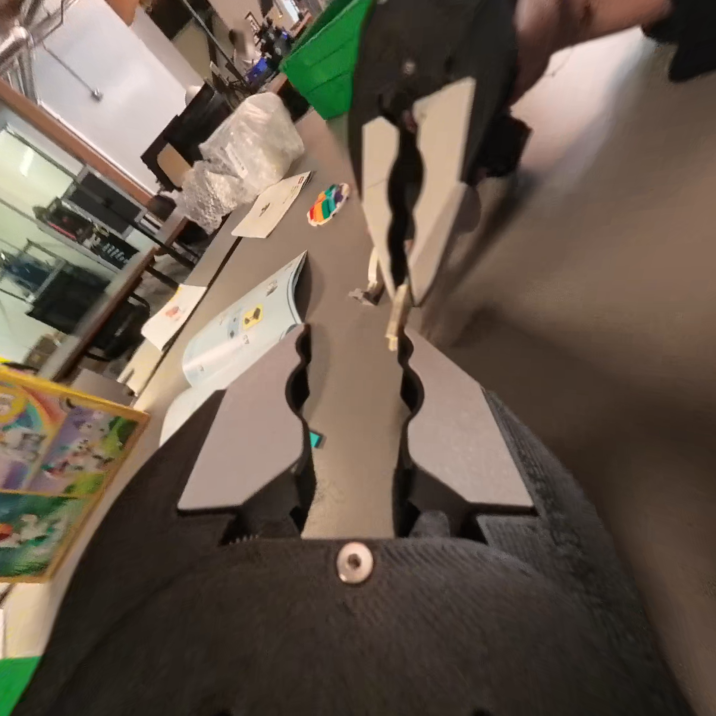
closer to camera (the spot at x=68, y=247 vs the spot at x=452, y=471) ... spot at x=452, y=471
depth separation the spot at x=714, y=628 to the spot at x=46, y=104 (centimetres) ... 461.4
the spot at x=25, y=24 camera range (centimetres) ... 373.7
